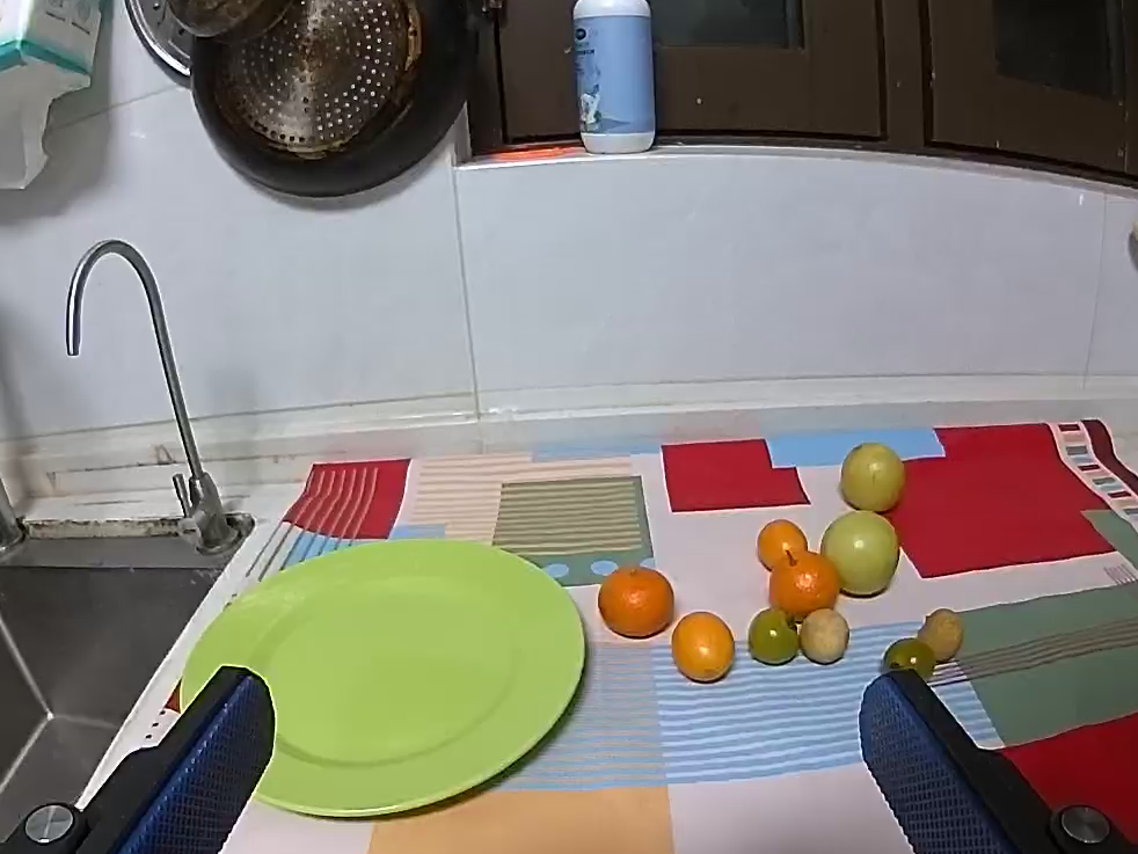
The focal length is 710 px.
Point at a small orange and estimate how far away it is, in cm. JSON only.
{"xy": [635, 596], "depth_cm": 38.0}
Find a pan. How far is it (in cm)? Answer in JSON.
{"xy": [345, 94], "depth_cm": 43.5}
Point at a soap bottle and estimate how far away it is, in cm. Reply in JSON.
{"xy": [610, 15], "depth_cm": 45.2}
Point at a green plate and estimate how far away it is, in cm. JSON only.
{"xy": [410, 664], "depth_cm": 37.1}
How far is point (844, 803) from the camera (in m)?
0.27
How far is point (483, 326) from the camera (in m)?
0.56
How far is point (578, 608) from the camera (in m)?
0.42
